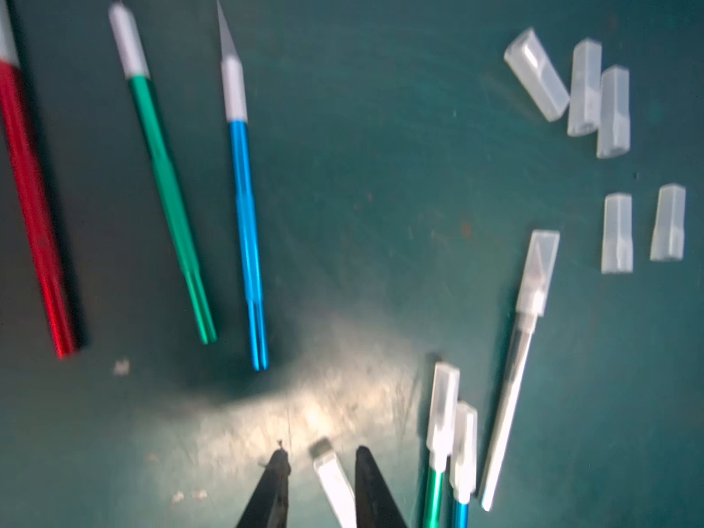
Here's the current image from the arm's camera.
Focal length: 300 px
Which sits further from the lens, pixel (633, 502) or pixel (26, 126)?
pixel (633, 502)

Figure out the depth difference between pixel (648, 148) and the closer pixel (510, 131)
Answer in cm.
3.1

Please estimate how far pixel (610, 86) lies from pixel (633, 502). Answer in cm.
24.4

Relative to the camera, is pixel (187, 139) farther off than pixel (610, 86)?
no

